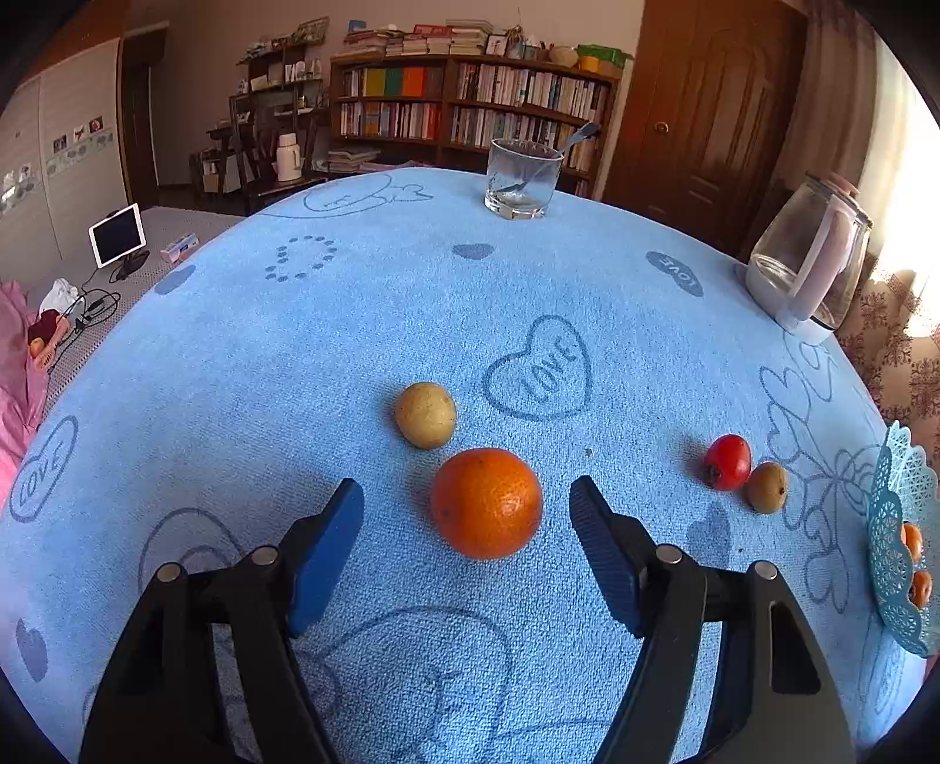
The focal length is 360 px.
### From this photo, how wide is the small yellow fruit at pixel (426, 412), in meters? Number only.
0.025

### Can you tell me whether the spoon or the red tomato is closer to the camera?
red tomato

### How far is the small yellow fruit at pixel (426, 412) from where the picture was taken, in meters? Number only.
0.142

